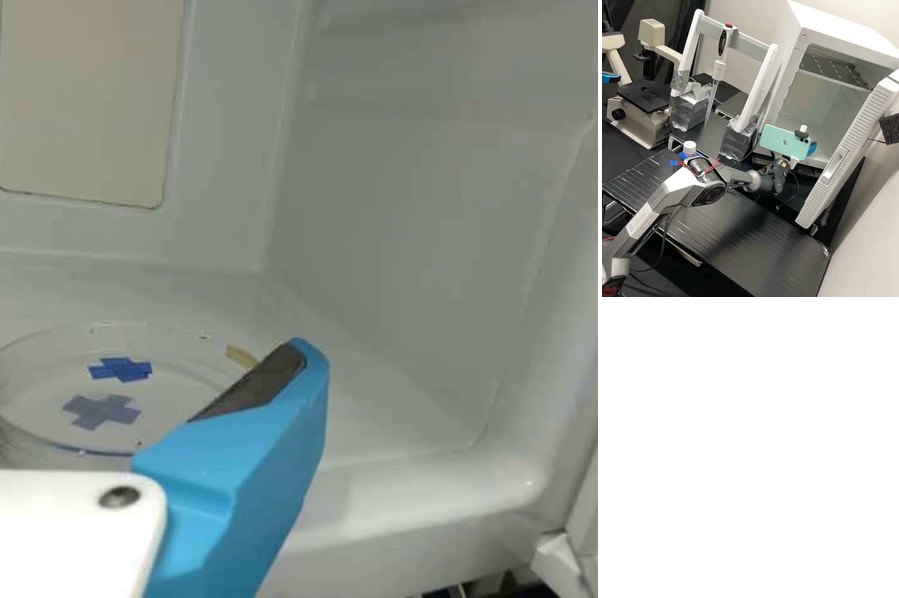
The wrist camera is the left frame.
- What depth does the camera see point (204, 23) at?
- Seen from the camera, point (204, 23) lies at a depth of 35.1 cm.
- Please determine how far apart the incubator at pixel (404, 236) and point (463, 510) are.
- Measured point to point, the incubator at pixel (404, 236) and point (463, 510) are 13.6 cm apart.
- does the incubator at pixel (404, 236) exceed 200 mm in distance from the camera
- yes
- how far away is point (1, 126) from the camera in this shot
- The estimated depth of point (1, 126) from the camera is 32.5 cm.
